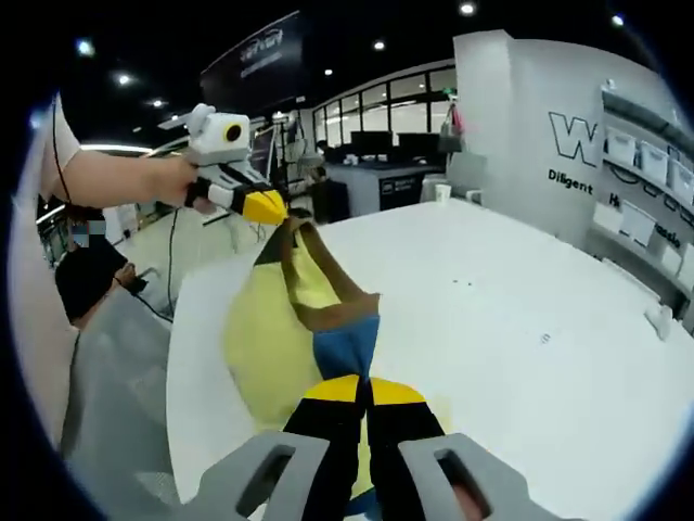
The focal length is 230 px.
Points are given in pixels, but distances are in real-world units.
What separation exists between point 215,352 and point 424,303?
38.8cm

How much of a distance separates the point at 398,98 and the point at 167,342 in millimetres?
4683

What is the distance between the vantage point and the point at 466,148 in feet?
6.89

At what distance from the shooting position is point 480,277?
467mm

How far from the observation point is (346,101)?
4.57 m

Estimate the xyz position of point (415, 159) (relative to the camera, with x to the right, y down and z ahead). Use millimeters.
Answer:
(705, -1416, 2588)

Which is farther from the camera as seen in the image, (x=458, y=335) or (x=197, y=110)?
(x=458, y=335)

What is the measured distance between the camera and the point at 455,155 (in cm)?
208.0

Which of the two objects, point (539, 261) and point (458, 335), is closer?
point (458, 335)

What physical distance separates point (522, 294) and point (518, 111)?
2.39 meters

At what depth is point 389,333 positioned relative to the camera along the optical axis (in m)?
0.35

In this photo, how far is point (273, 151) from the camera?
65.9 cm

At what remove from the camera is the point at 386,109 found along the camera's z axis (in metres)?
3.73

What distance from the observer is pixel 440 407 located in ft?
0.77

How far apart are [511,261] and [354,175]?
2.20 metres

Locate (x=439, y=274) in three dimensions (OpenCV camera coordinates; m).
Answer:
(0.177, 0.005, 0.489)

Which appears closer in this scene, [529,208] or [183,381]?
[183,381]

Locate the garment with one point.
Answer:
[282, 326]
